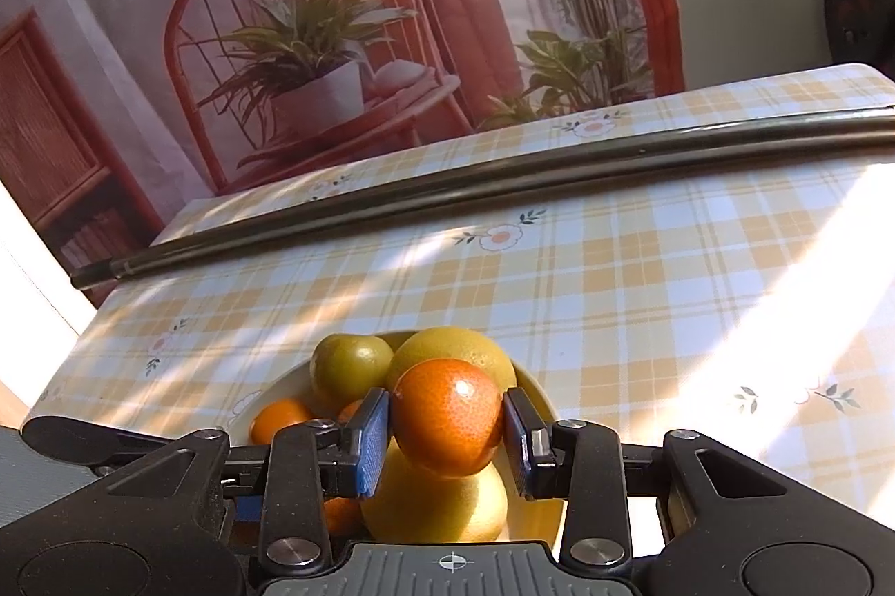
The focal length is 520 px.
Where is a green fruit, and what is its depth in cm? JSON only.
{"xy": [349, 365], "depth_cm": 25.0}
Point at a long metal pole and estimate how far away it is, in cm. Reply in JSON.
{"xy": [848, 129], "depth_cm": 28.5}
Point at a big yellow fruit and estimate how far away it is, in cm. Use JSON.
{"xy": [460, 344], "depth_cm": 22.2}
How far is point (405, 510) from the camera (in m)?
0.153
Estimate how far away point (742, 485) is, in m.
0.069
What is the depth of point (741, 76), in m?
1.199
